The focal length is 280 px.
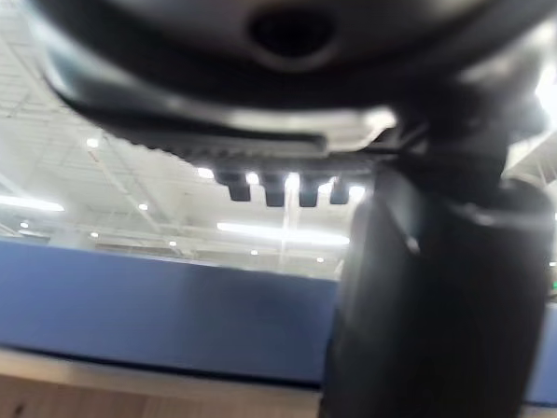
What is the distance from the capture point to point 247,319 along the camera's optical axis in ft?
0.29

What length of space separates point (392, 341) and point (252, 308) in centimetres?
5.0

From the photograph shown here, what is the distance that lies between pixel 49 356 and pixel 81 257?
0.099 feet

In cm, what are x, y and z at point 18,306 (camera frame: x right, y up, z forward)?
(-8.0, -3.0, 8.8)

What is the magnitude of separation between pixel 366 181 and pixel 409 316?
0.095 feet

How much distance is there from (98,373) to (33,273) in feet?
0.13

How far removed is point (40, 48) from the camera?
0.05m

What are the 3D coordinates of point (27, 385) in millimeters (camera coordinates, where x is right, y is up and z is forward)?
(-105, -74, 117)

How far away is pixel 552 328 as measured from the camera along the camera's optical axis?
9.1 cm

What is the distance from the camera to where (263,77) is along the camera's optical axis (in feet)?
0.16

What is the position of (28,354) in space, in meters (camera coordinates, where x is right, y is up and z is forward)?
(-0.072, -0.042, 0.082)

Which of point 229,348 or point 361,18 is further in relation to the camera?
point 229,348

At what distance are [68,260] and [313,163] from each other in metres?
0.09

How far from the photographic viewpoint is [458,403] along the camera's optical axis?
0.150 ft

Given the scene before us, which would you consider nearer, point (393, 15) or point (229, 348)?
point (393, 15)

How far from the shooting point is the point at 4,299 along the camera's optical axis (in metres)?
0.09

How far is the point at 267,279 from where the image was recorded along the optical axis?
0.10 m

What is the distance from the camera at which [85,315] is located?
0.09 meters

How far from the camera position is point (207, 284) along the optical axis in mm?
94

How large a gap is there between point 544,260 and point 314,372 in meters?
0.06
